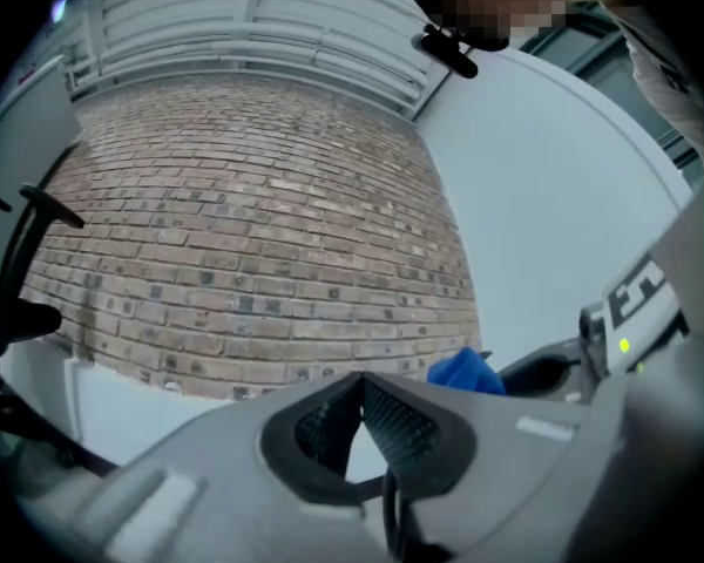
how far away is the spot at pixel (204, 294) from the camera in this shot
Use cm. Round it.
39
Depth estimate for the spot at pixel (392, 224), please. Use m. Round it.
0.74
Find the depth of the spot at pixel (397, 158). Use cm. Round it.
97
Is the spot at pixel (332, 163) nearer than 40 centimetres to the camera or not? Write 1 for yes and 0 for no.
0
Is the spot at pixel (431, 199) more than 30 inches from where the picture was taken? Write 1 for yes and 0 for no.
1
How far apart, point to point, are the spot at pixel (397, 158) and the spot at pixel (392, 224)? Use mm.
580
